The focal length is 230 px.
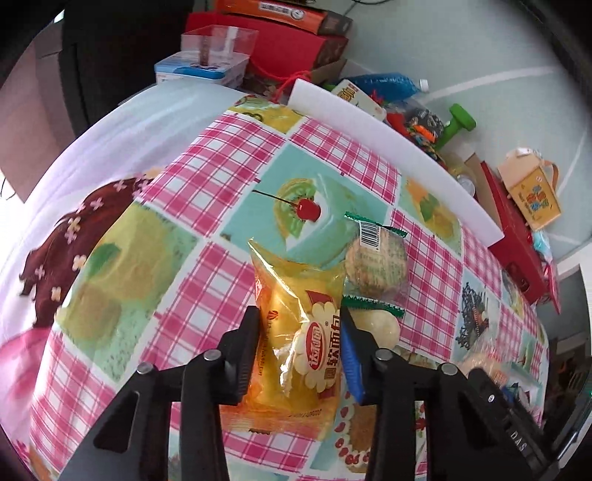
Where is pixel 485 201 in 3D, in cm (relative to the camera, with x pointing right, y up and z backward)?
(40.0, 11.2, -34.4)

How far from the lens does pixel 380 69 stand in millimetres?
379

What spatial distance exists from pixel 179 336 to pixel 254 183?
126mm

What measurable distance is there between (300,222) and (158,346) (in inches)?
5.29

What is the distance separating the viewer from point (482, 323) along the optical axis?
0.212m

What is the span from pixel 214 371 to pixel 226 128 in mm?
203

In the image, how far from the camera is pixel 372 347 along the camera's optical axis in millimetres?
84

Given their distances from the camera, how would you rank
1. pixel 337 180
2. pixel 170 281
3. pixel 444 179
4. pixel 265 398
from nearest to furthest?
pixel 265 398 → pixel 170 281 → pixel 337 180 → pixel 444 179

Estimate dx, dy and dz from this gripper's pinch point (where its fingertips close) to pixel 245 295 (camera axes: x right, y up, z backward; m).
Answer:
(-0.032, 0.009, -0.012)

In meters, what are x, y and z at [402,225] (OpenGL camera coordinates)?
(0.110, 0.030, -0.212)

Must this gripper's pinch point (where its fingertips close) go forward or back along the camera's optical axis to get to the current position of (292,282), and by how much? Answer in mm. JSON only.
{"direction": "back", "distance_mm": 19}

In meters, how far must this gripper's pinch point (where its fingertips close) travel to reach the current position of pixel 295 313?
0.029

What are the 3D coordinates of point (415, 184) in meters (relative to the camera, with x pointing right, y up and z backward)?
(0.153, 0.090, -0.250)

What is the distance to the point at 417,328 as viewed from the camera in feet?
0.579

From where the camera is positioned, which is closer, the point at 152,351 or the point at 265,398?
the point at 265,398

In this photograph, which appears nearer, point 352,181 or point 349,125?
point 352,181

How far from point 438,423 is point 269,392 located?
71mm

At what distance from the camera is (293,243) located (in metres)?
0.168

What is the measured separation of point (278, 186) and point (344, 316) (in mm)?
118

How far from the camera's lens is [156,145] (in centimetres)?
16.2

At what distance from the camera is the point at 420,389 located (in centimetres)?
6.2

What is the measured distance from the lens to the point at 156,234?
13.7 cm

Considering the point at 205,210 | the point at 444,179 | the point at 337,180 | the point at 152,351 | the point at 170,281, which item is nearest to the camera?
the point at 152,351

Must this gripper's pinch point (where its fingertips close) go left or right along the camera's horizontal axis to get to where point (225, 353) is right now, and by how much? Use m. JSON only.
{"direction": "left", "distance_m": 0.027}

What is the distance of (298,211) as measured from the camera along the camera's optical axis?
0.178m

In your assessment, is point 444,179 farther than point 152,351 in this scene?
Yes

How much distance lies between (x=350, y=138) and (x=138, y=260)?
25.4 cm
